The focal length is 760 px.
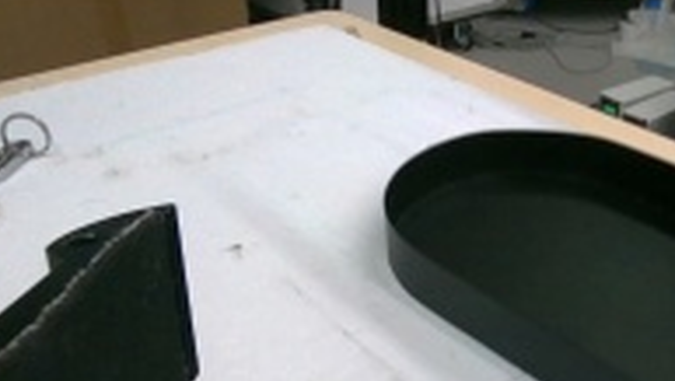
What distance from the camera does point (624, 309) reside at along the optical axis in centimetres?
33.5

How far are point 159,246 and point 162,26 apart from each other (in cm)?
212.1

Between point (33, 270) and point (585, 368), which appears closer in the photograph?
point (585, 368)

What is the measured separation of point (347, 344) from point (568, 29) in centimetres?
268.9

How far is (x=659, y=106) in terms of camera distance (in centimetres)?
172.8

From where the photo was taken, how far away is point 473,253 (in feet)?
1.265

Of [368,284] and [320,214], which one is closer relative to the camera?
[368,284]

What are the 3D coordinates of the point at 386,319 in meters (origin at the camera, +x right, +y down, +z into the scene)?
(0.023, 0.059, 0.348)

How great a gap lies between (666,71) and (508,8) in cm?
77.4

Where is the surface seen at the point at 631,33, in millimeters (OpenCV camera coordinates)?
(1058, -571, 2617)

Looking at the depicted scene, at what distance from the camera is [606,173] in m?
0.423

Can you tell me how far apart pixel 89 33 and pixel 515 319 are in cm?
190.8

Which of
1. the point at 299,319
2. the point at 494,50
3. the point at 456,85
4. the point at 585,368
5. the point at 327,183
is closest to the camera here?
the point at 585,368

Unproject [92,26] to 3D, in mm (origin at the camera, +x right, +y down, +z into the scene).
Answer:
(-594, -408, 2024)

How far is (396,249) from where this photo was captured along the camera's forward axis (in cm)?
36.2

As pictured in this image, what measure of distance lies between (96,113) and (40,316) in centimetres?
54.5

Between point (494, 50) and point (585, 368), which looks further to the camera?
point (494, 50)

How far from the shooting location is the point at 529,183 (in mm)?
441

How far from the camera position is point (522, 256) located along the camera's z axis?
1.244ft

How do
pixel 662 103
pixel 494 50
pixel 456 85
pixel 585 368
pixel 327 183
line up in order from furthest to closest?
pixel 494 50, pixel 662 103, pixel 456 85, pixel 327 183, pixel 585 368

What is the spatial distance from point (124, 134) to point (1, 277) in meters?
0.168

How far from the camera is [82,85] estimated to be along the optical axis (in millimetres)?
639

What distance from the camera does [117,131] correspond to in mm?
557
